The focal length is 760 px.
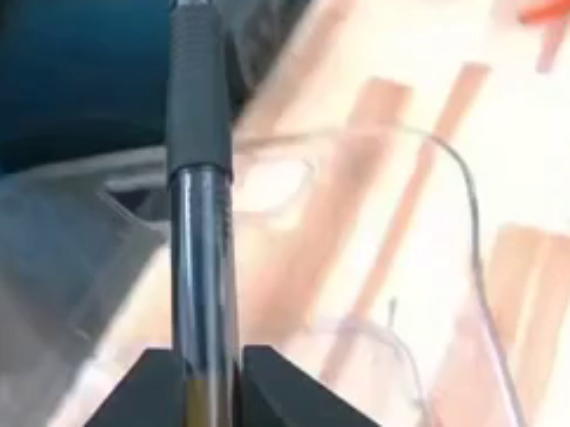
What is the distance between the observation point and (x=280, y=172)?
40.4 cm

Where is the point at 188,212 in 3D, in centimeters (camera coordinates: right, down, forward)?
(-1.5, 0.0, 12.0)

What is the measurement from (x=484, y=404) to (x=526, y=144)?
0.14m

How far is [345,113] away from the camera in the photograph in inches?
16.83

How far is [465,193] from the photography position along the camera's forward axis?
38.7 centimetres

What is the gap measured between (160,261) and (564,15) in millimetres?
265

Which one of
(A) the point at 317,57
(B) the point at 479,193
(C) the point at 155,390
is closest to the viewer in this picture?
(C) the point at 155,390

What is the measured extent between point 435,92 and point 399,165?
5.5cm

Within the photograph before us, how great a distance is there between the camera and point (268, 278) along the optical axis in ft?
1.19

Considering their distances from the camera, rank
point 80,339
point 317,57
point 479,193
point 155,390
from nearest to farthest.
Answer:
1. point 155,390
2. point 80,339
3. point 479,193
4. point 317,57

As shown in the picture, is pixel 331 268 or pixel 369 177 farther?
pixel 369 177

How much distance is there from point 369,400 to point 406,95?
0.18 meters

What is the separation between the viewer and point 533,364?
329 mm

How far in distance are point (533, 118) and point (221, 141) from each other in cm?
31.9

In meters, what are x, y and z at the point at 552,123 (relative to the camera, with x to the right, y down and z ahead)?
(0.129, -0.044, 0.412)

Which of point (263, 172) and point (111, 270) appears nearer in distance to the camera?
point (111, 270)

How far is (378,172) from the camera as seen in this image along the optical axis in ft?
1.31

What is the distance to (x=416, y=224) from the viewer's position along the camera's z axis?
14.84 inches

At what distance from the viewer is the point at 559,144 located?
1.321 feet

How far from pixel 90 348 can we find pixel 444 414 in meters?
0.15

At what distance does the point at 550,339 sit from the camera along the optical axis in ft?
1.10

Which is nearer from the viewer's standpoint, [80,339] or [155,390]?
[155,390]

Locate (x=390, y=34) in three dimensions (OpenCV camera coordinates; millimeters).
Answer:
(58, -103, 466)
